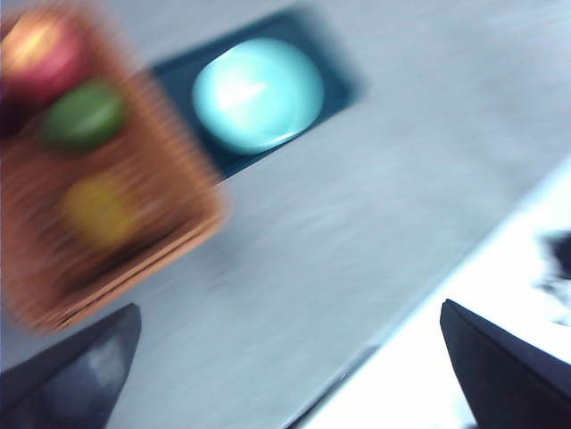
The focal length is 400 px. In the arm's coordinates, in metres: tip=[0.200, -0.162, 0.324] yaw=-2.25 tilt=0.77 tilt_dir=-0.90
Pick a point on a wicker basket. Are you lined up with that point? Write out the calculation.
Wicker basket: at (58, 281)
Where the gripper would land if it went straight down: (229, 362)
Offset right in the picture ~ -0.165 m
Offset up in the picture ~ 0.070 m
Picture right, in the arm's axes = (cos(yaw), sin(yaw)) = (cos(-2.25), sin(-2.25)) = (-0.628, -0.778)
Picture up, in the arm's axes = (-sin(yaw), cos(yaw)) = (0.778, -0.628)
Move = offset right * picture right + offset up * picture up = -0.165 * (-0.628, -0.778) + 0.070 * (0.778, -0.628) = (0.158, 0.084) m
Target = tip + move = (0.200, -0.162) + (0.158, 0.084) = (0.358, -0.078) m
Length of the move = sqrt(0.158**2 + 0.084**2) = 0.179 m
Lined up (within 0.02 m)? 0.179 >= 0.02, so no
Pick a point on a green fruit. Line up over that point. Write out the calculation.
Green fruit: at (90, 113)
Where the gripper would land if it went straight down: (229, 362)
Offset right in the picture ~ -0.149 m
Offset up in the picture ~ 0.221 m
Picture right, in the arm's axes = (cos(yaw), sin(yaw)) = (cos(-2.25), sin(-2.25)) = (-0.628, -0.778)
Picture up, in the arm's axes = (-sin(yaw), cos(yaw)) = (0.778, -0.628)
Move = offset right * picture right + offset up * picture up = -0.149 * (-0.628, -0.778) + 0.221 * (0.778, -0.628) = (0.266, -0.023) m
Target = tip + move = (0.200, -0.162) + (0.266, -0.023) = (0.466, -0.185) m
Length of the move = sqrt(0.266**2 + (-0.023)**2) = 0.267 m
Lined up before moving (within 0.02 m)? 0.267 >= 0.02, so no
